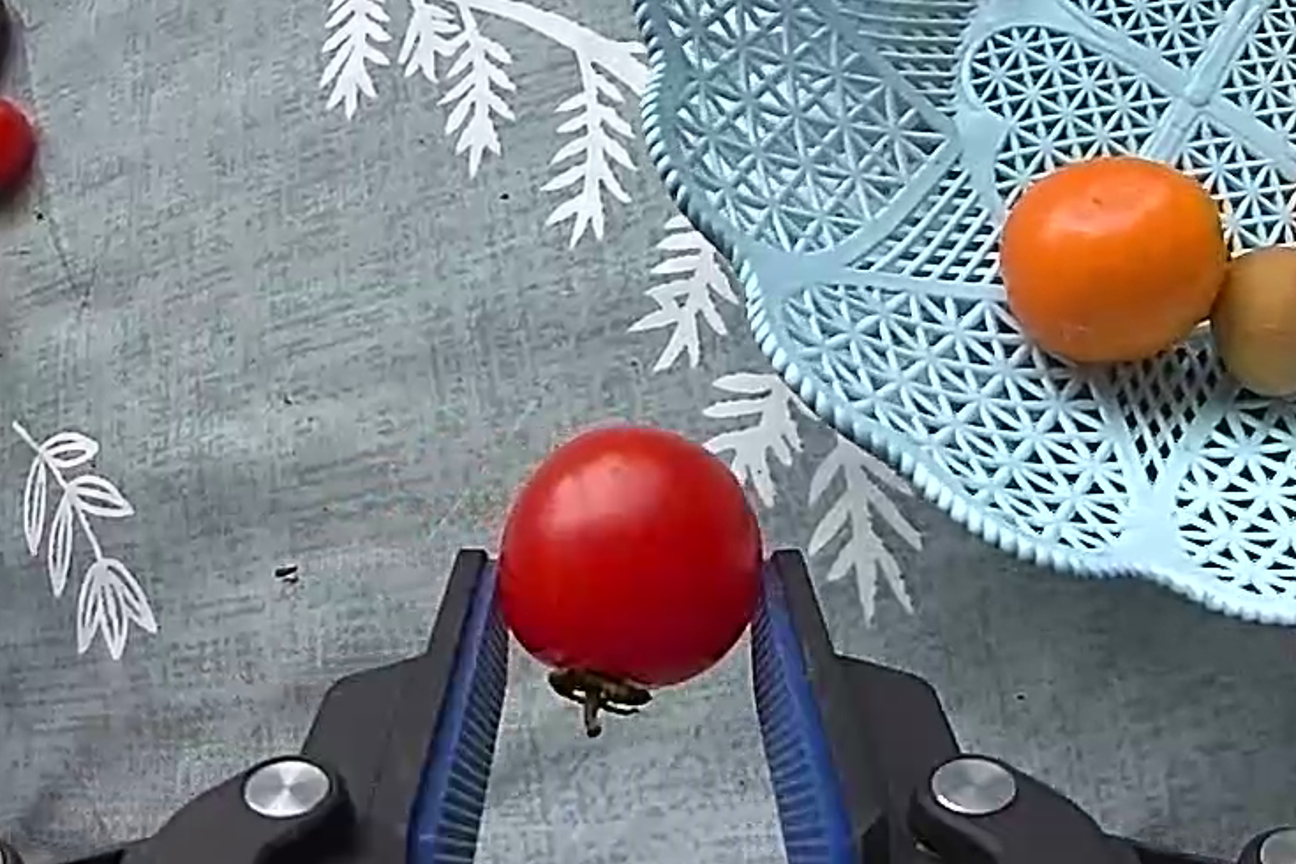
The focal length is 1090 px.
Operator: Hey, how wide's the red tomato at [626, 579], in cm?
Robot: From the image, the width of the red tomato at [626, 579] is estimated at 2.8 cm.
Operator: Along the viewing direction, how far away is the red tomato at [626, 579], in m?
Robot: From where the picture was taken, the red tomato at [626, 579] is about 0.109 m away.
